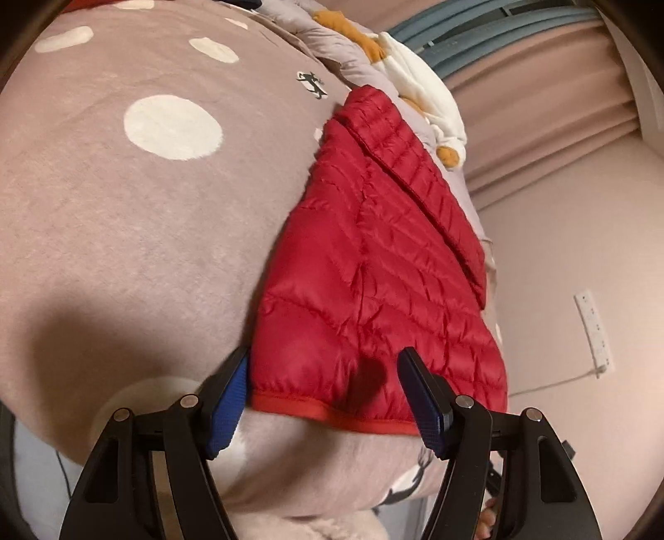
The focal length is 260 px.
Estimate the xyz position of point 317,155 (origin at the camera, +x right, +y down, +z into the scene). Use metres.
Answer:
(-0.013, -0.118, 0.213)

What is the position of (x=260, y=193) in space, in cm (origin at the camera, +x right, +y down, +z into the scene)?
(-4.3, -5.5, 14.4)

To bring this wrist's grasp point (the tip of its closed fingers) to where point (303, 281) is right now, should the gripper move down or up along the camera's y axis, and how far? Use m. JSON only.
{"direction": "up", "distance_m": 0.037}

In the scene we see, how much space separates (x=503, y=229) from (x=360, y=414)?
5.067 ft

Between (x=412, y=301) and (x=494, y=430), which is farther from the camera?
(x=412, y=301)

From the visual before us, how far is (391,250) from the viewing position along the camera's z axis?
20.5cm

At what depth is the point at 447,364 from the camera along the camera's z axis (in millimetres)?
171

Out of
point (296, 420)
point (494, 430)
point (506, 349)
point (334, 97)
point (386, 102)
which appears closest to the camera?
point (494, 430)

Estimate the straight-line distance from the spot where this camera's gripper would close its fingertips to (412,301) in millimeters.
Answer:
80

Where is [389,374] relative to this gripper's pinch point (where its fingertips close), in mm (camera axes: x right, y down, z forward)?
(32, 15, 3)

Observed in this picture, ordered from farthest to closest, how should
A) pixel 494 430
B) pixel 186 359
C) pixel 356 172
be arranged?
pixel 356 172 → pixel 186 359 → pixel 494 430

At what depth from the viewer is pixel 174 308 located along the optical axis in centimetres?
8.7

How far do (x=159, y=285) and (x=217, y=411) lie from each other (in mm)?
54

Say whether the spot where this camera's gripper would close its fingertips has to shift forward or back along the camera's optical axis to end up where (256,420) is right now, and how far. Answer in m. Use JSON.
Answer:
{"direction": "back", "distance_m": 0.034}

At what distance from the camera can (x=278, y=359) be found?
0.096 m

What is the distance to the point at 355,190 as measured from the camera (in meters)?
0.199

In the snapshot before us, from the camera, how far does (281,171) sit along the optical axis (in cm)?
16.6

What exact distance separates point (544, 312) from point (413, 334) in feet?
3.793

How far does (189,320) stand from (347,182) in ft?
0.509

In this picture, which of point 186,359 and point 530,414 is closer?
point 530,414

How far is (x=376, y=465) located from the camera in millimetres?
133

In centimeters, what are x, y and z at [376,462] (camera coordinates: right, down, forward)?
(2.9, 11.3, 13.4)

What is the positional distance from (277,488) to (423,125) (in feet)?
2.377

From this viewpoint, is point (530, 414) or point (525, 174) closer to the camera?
point (530, 414)

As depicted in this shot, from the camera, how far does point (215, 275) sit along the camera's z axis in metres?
0.106

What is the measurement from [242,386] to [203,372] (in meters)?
0.017

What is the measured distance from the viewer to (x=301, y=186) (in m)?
0.177
